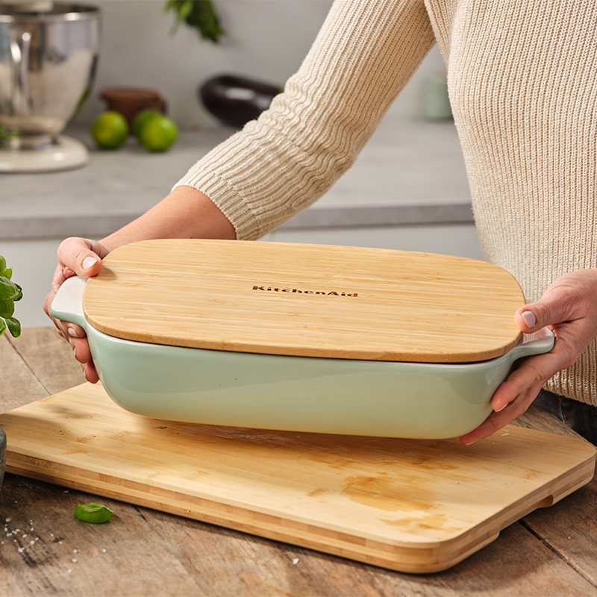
Input: From where the camera sits, does the stoneware dish at (294, 385) lie nearer than the lime at (158, 133)?
Output: yes
Input: If I'm looking through this camera, how far away is the green vegetable on counter at (93, 513), in centimetres? Tell me briefly.
Output: 82.7 cm or so.
Input: Given the eggplant and the wooden lid at (304, 301), return the one closer to the camera. Tell me briefly.
Output: That's the wooden lid.
